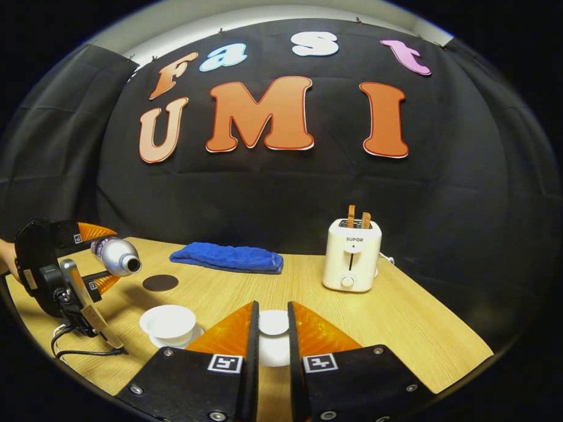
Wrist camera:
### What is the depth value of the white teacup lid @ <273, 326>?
Maybe 10.8 centimeters.

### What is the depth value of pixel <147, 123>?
Maybe 66.9 centimeters.

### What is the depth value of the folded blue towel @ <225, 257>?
Maybe 56.5 centimeters.

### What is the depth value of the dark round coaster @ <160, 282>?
Maybe 40.7 centimeters.

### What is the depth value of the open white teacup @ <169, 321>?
Maybe 19.9 centimeters.

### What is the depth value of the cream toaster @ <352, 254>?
Maybe 37.7 centimeters.

